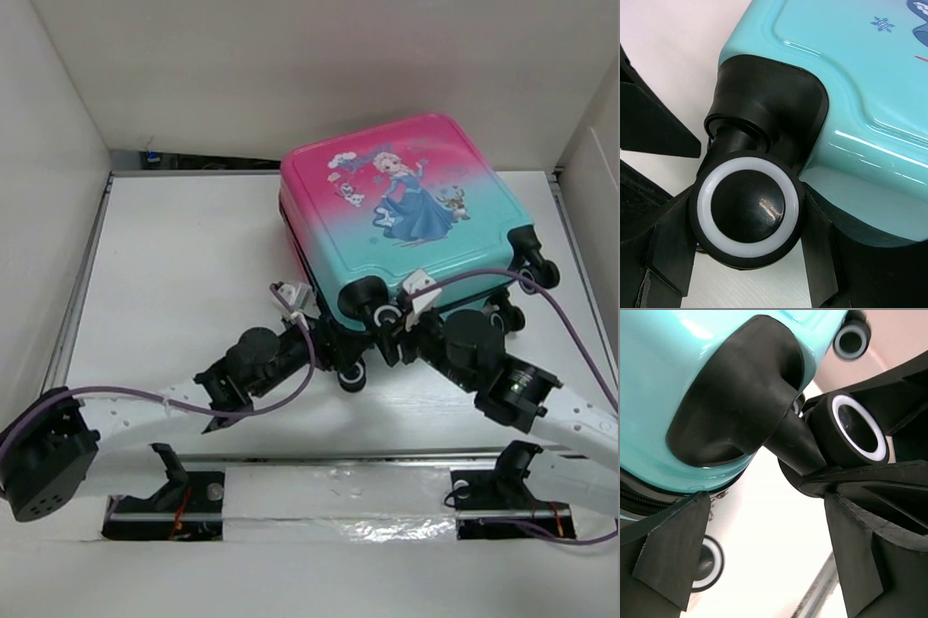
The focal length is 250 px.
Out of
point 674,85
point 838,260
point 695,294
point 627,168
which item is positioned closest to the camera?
point 838,260

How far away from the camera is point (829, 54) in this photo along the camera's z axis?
6.37 inches

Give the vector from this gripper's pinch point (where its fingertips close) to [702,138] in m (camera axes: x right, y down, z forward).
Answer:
(-0.093, -0.044, 0.225)

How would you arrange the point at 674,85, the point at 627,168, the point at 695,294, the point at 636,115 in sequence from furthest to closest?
the point at 674,85
the point at 695,294
the point at 636,115
the point at 627,168

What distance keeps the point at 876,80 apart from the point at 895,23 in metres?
0.06

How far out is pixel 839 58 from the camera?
16.2 cm

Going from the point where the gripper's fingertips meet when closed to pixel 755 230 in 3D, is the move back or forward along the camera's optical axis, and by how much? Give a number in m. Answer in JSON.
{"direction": "back", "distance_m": 0.037}

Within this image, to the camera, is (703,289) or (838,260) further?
(703,289)

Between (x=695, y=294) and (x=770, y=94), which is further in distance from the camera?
(x=695, y=294)

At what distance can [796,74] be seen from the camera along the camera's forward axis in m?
0.15

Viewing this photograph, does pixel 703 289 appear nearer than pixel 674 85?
Yes

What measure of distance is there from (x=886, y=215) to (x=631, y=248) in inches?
5.86

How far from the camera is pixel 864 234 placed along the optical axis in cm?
7.5

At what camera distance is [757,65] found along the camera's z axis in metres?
0.15

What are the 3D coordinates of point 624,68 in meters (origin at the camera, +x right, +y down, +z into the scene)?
(-0.099, -0.057, 0.162)

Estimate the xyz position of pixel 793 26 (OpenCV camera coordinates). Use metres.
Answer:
(0.012, -0.083, 0.166)

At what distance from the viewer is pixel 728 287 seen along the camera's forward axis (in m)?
0.30

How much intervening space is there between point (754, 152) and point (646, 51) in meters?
0.41

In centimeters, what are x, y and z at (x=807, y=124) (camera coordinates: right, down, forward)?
(1.9, -1.6, 14.4)

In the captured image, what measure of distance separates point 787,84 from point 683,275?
0.364 ft

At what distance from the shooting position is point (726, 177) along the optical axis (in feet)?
0.40

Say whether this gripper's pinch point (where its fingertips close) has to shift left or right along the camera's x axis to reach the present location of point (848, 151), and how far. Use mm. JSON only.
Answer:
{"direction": "right", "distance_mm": 55}

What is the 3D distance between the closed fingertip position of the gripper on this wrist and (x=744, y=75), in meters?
0.07

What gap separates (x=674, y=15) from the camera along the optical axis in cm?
47.1

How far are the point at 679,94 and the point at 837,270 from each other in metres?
0.39

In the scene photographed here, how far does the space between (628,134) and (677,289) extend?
0.13 m

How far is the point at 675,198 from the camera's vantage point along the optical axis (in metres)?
0.12
